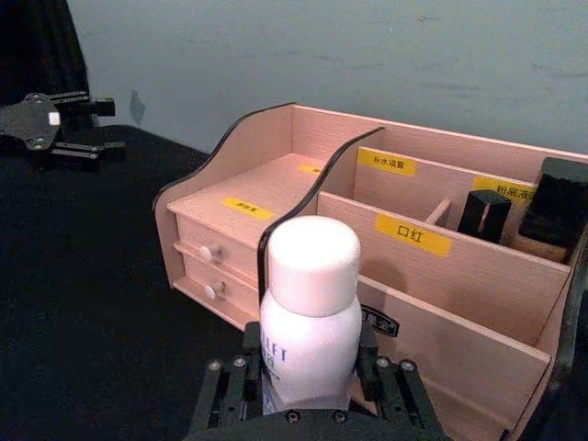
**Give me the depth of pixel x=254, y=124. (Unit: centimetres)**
35.1 cm

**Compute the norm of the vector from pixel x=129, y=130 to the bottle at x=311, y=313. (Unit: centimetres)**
78.0 cm

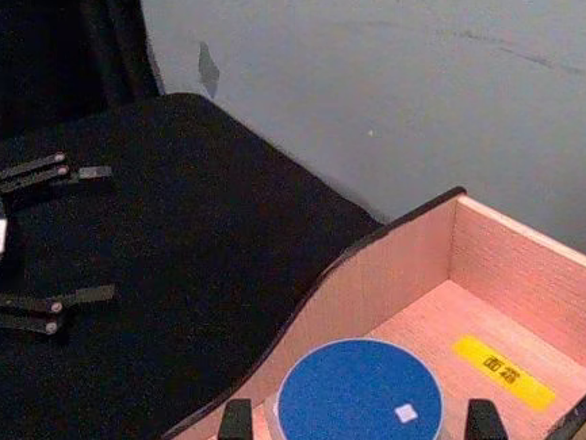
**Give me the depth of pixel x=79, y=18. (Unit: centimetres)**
81.1 cm

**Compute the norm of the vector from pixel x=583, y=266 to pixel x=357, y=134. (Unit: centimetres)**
28.5 cm

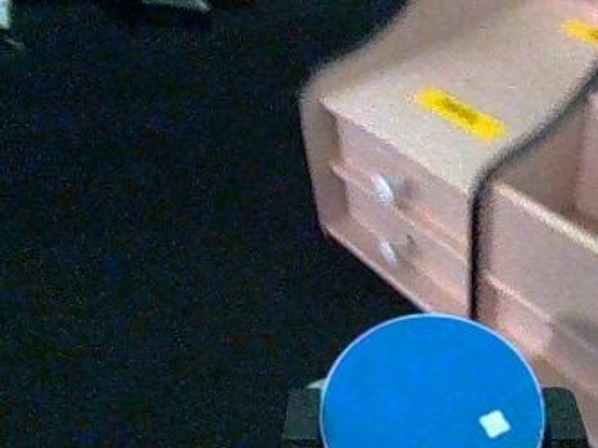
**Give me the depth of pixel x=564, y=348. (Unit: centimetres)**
27.6 cm

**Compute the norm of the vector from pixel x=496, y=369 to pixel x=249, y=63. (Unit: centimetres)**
44.3 cm

